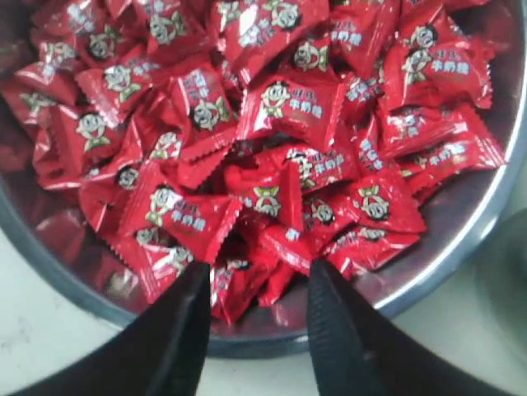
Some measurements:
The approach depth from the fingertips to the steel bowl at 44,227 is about 5 centimetres.
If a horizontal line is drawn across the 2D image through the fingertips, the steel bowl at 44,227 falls above it.
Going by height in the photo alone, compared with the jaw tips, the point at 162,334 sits lower.
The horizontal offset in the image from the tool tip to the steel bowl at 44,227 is 9 centimetres to the left.
